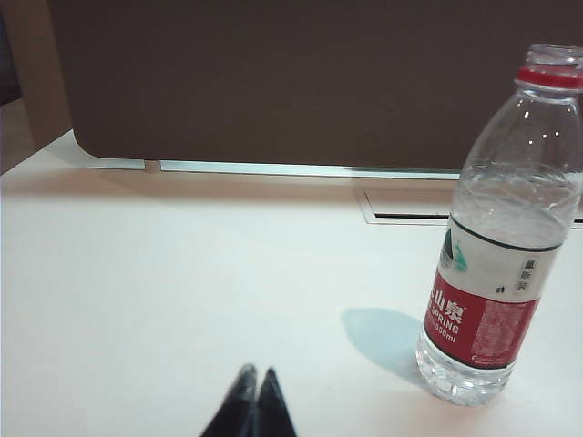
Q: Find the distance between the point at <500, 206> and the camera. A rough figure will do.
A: 0.22 meters.
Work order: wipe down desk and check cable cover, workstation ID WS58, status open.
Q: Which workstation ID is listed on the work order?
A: WS58
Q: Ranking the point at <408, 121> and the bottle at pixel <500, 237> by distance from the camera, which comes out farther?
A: The point at <408, 121>.
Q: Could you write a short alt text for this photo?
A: A clear bottle with a red and white label stands on a white table in front of a dark panel.
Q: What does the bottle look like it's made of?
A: Clear plastic
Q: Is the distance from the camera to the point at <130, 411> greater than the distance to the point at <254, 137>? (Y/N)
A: N.
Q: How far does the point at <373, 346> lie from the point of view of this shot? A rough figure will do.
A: 0.33 meters.
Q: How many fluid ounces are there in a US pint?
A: There are 16 US fluid ounces in a US pint.
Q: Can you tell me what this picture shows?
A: It shows a white tabletop with a labelled, uncapped bottle on the right, a dark panel behind it, and the dark tips of a gripper at the bottom edge.
